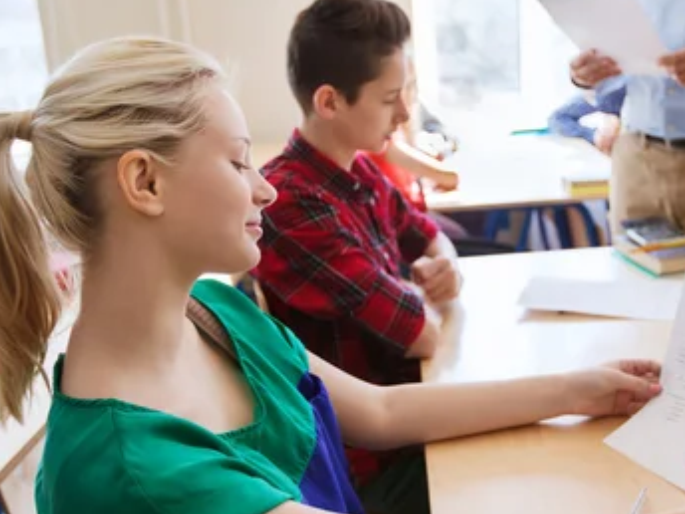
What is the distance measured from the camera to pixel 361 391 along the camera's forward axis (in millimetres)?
1150

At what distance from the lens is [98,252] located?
2.75 feet

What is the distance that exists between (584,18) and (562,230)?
5.49 feet

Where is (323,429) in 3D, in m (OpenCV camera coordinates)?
(-0.02, 0.20, 1.00)

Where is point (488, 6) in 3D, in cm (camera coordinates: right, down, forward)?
(61, -105, 360)

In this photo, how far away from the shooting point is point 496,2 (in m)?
3.58

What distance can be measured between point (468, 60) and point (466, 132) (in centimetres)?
31

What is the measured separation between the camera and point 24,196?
2.73 ft

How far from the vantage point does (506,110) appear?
12.2ft

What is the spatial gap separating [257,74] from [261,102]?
4.6 inches

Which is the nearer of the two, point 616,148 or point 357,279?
point 357,279

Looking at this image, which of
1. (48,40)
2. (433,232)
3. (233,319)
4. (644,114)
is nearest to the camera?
(233,319)

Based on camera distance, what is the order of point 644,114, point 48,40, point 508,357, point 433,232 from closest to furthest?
point 508,357
point 433,232
point 644,114
point 48,40

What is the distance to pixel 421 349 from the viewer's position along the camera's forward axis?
1384 mm

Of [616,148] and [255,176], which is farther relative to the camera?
[616,148]

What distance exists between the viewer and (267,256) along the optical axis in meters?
1.45

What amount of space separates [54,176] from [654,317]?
103cm

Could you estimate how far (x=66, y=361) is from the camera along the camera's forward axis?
2.72ft

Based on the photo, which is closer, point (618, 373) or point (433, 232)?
point (618, 373)

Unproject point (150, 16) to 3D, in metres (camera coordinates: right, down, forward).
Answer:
(-0.77, -0.97, 3.59)

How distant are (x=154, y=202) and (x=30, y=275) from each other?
0.13 m

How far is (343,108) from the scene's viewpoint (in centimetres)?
155

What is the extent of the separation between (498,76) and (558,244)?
772 millimetres
